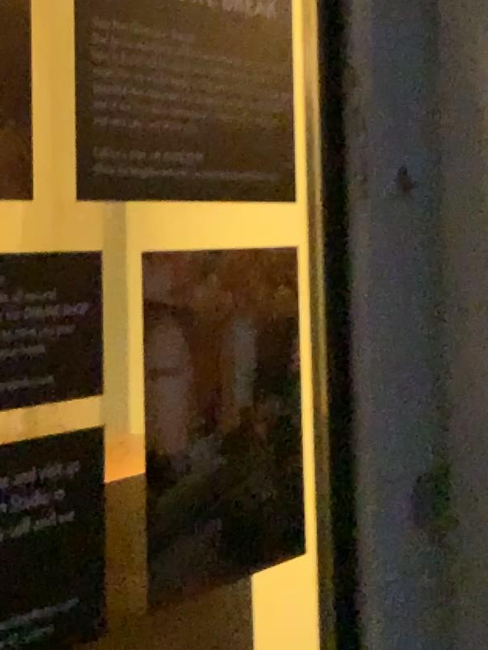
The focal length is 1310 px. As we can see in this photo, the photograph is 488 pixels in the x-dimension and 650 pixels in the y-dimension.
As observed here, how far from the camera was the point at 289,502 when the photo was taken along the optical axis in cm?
261

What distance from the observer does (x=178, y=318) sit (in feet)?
7.53

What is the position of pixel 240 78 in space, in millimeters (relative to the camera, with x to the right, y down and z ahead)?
(-5, -462, 2443)

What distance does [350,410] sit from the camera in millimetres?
2730

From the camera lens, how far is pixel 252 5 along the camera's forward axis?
246 cm

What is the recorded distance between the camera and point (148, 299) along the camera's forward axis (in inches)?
87.8

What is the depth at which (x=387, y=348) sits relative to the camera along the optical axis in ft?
9.16

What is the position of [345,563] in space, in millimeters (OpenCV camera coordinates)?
(200, 475, 2749)

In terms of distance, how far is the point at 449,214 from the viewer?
2927mm

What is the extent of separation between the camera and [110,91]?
213 centimetres

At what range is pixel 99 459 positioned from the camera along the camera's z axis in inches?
84.0

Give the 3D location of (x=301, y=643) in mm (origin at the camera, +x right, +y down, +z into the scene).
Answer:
(118, 660, 2878)
